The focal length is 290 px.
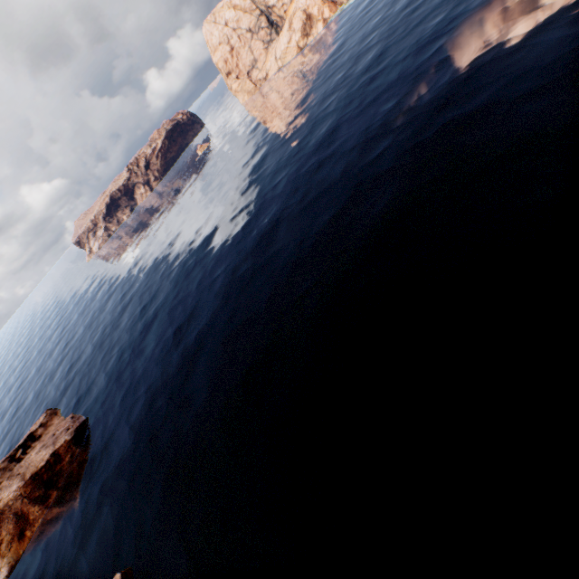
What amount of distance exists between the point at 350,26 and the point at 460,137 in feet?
247

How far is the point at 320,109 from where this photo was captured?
56969mm

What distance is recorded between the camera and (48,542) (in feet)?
113

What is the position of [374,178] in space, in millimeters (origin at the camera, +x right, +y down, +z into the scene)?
(9745, -12633, 33000)

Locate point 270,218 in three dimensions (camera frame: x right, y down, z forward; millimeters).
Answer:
(-2994, -10932, 44562)

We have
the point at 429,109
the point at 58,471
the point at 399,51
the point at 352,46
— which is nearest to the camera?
the point at 429,109

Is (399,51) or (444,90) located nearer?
(444,90)

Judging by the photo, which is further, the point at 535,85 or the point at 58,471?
the point at 58,471

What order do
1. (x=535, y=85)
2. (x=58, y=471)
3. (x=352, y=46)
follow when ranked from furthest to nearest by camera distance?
(x=352, y=46)
(x=58, y=471)
(x=535, y=85)

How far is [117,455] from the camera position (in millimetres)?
35312

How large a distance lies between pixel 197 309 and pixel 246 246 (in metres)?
12.0

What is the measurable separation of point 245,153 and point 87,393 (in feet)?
209

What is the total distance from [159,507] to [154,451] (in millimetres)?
6139

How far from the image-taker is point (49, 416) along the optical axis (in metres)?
55.8

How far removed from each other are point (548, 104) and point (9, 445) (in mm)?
106436

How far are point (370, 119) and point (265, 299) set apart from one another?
3036cm

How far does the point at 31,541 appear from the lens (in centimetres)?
3697

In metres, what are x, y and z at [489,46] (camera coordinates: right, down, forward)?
(22.82, -27.66, 32.97)

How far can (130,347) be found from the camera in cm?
5153

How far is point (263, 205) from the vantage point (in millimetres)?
48875

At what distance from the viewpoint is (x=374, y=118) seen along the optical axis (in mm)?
41094

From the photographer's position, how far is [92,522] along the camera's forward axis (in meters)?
31.2
